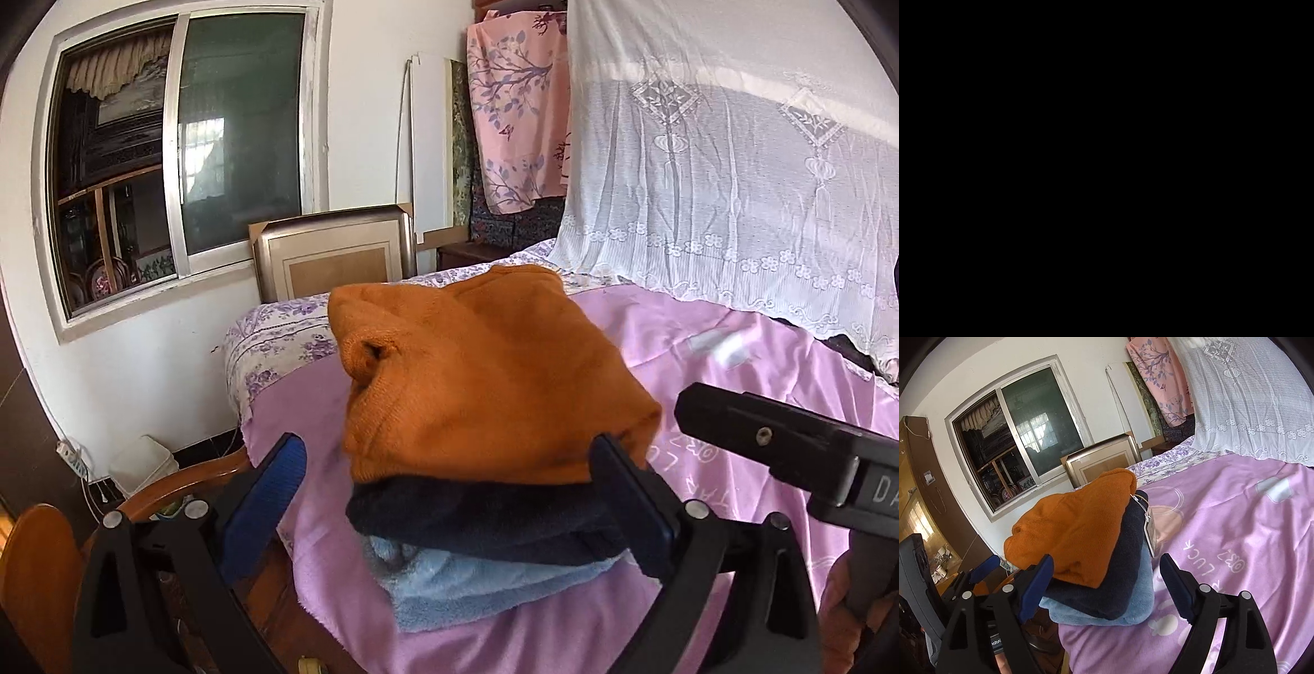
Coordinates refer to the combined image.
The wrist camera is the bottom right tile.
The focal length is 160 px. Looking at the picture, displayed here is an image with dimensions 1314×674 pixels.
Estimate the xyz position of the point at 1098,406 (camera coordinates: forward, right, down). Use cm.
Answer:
(115.4, -8.4, -92.2)

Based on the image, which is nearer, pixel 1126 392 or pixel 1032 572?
pixel 1032 572

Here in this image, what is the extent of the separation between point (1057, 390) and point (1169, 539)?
1507mm

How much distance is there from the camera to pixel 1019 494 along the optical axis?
1.429m

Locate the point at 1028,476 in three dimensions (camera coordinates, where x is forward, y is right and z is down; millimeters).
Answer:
(1464, -808, -382)

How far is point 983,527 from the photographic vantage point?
1.200m

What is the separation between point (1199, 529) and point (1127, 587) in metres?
0.214

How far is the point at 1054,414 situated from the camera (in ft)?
3.871

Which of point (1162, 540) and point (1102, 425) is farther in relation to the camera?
point (1102, 425)

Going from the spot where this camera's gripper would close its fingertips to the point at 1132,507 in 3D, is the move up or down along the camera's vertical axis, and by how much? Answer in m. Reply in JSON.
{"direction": "up", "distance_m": 0.045}

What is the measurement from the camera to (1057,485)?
53.45 inches

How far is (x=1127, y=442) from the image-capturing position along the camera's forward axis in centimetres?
128.6

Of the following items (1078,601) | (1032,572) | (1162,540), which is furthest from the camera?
(1162,540)

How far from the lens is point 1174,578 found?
0.277 feet

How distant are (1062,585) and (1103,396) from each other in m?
1.453

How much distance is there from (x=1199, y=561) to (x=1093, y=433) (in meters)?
1.323

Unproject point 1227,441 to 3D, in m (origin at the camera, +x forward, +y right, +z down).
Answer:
(0.554, 0.575, -0.346)

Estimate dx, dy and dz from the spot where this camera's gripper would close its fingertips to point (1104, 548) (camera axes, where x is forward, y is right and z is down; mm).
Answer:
(32, -5, -1)

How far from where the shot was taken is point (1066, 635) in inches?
8.24

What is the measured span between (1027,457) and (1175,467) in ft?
4.043

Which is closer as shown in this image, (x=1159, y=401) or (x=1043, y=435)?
(x=1159, y=401)

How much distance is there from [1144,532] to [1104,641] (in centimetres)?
18.2

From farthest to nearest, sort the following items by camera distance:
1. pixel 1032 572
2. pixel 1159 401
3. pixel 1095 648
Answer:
pixel 1159 401
pixel 1095 648
pixel 1032 572

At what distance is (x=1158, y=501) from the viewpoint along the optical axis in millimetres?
443

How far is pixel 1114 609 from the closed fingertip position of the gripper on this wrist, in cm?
6.5

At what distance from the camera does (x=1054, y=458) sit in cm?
135.2

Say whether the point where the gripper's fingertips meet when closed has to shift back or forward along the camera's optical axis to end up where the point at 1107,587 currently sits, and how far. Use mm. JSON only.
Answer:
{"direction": "forward", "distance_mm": 23}
